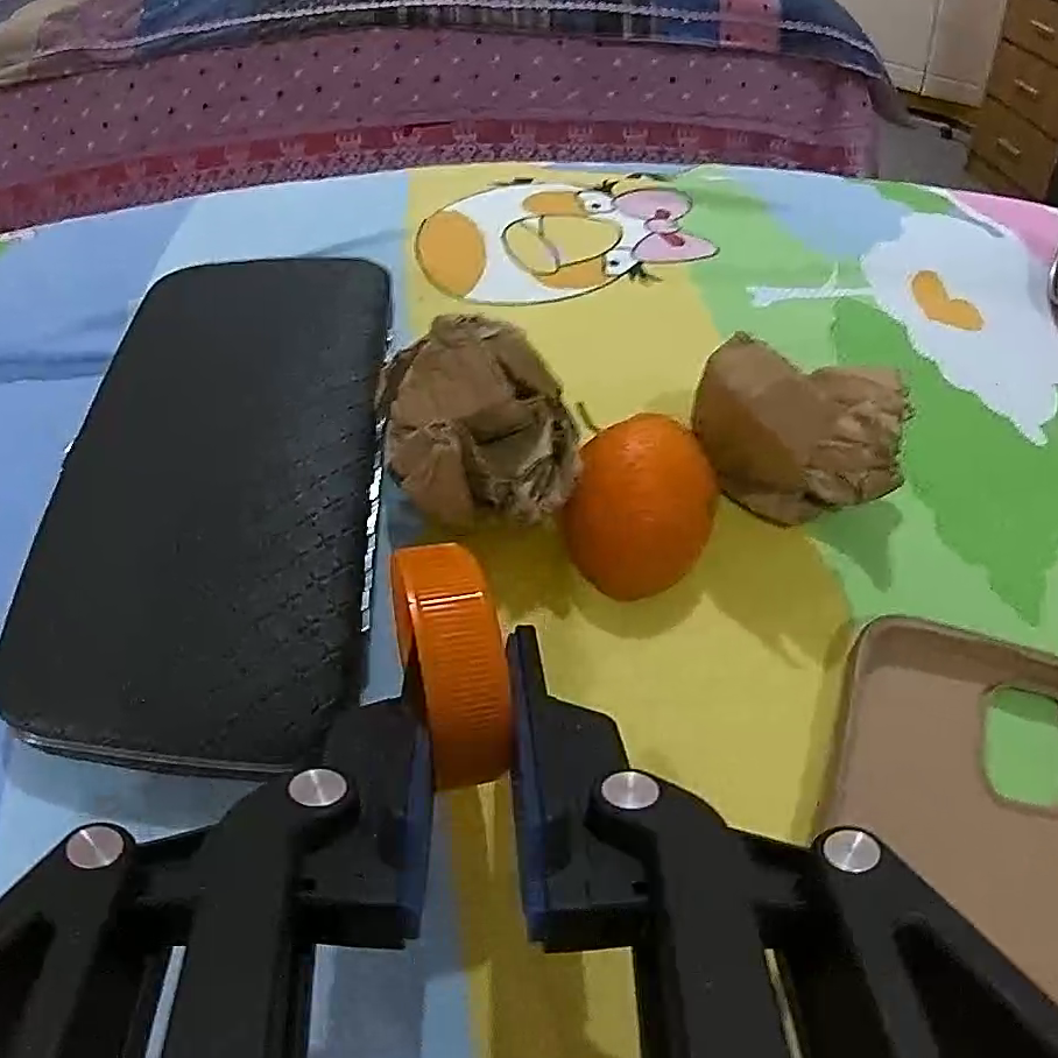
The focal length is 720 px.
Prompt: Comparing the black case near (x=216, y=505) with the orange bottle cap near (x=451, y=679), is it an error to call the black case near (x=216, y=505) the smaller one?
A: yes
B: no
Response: A

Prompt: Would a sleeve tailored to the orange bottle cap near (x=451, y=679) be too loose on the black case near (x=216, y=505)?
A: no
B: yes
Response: A

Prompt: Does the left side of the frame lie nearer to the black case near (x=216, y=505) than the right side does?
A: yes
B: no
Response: A

